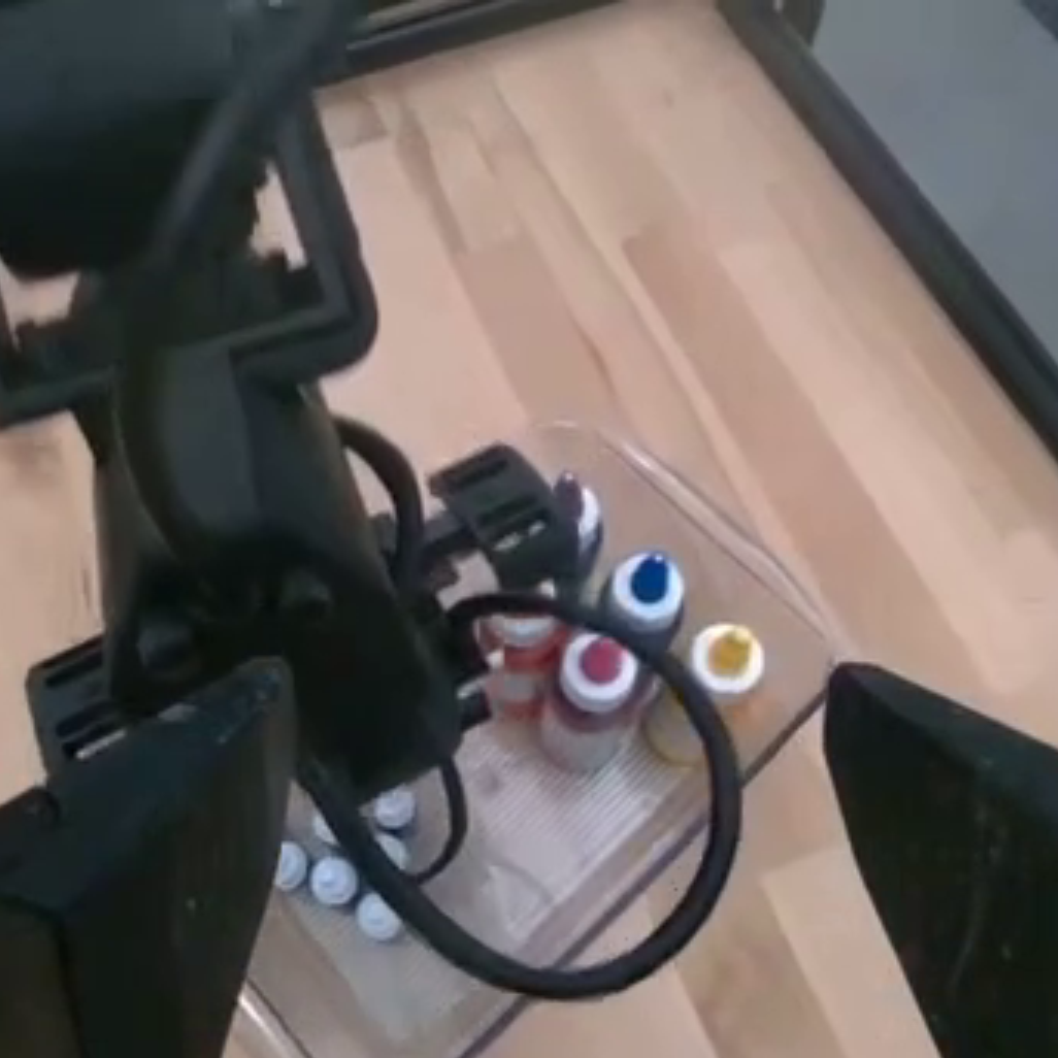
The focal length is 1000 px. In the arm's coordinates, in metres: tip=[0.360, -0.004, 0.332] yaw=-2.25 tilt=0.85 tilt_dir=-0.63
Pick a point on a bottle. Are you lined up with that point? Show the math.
Bottle: pixel (592, 700)
Where the gripper would land if lowered straight down: (549, 984)
Gap right in the image: about 0.018 m
Gap up in the image: about 0.093 m
Image right, in the arm's axes = (cos(yaw), sin(yaw)) = (cos(-2.25), sin(-2.25)) = (-0.628, -0.778)
Image up, in the arm's axes = (-sin(yaw), cos(yaw)) = (0.778, -0.628)
Move = gap right * image right + gap up * image up = 0.018 * (-0.628, -0.778) + 0.093 * (0.778, -0.628) = (0.061, -0.072) m
New position = tip + move = (0.360, -0.004) + (0.061, -0.072) = (0.421, -0.076) m
Distance to move = sqrt(0.061^2 + (-0.072)^2) = 0.094 m
Lined up (within 0.02 m)? 0.094 >= 0.02, so no
